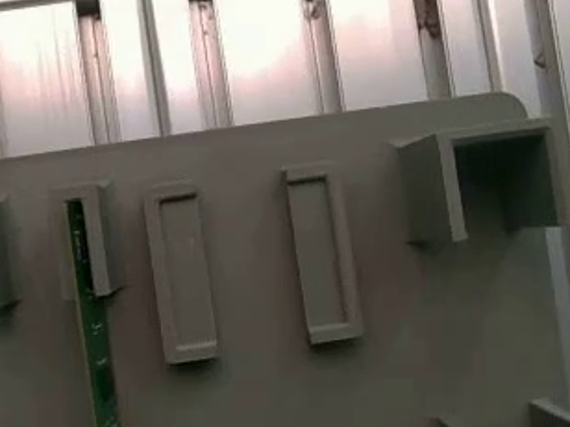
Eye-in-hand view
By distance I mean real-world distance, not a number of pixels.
Please estimate how far point (461, 396) lies from point (93, 305). 5.0in
So how far away from us is point (461, 396) in this picture? 10.1in
Which object lies further away from the lens, point (424, 71) or point (93, 305)? point (424, 71)
Find the distance between point (215, 17) and point (424, 71). 3.0in
